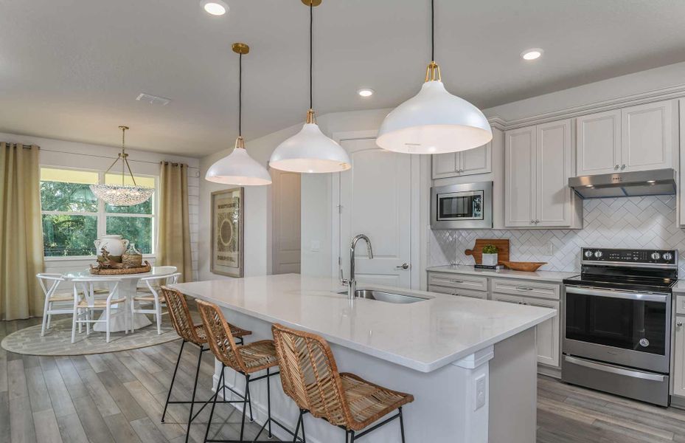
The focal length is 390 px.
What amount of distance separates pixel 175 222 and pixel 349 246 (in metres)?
3.83

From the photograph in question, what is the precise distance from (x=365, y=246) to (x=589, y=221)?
2.15 meters

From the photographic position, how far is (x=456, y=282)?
3.84m

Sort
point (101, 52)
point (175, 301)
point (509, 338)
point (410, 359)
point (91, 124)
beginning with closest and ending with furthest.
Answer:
point (410, 359) → point (509, 338) → point (175, 301) → point (101, 52) → point (91, 124)

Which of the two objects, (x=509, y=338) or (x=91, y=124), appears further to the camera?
(x=91, y=124)

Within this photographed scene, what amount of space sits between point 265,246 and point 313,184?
4.13 feet

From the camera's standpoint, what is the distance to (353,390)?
1658 millimetres

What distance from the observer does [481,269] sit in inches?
154

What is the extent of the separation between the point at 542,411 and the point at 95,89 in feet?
15.3

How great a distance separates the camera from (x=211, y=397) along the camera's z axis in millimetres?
2879

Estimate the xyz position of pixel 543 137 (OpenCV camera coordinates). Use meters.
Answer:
(1.85, -0.77, 3.57)

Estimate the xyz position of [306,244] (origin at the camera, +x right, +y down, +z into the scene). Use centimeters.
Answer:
(-44, 28, 479)

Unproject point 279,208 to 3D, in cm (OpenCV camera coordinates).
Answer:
(-91, -19, 566)

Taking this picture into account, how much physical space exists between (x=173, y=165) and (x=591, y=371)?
6547mm

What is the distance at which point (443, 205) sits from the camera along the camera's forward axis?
410cm

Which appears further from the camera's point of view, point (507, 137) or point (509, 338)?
point (507, 137)

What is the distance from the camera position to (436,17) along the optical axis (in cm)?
243

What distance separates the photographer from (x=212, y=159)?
669 cm

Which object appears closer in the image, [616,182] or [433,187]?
[616,182]

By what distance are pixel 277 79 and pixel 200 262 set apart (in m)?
4.58

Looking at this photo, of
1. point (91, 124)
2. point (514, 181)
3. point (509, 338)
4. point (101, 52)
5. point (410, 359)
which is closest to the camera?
point (410, 359)

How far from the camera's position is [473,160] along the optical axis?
154 inches

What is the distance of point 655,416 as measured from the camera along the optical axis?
265 centimetres
